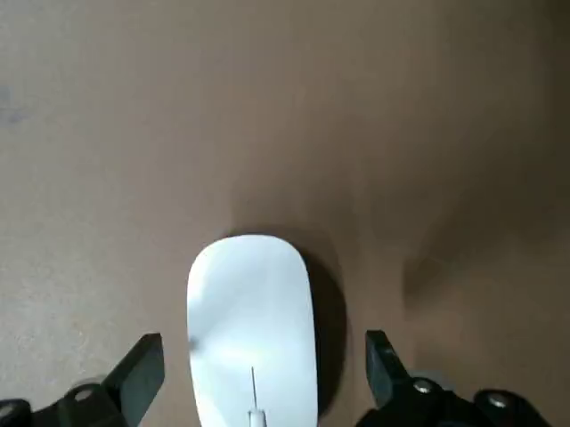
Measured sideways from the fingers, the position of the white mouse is 0.007 meters left.
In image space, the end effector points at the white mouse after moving up.
